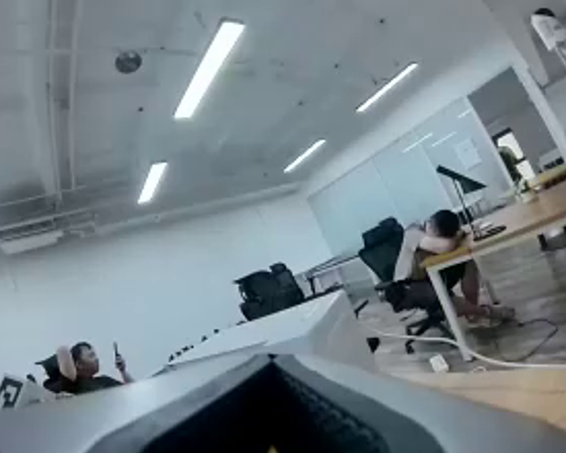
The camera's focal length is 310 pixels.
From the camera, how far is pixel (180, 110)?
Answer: 272.5 centimeters
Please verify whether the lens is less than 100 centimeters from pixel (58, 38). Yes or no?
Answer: no
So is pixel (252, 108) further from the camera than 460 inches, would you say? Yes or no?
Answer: no
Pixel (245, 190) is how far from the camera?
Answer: 630.8 centimeters
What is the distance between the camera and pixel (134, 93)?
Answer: 331.4 centimeters
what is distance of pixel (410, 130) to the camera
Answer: 515.7 centimeters
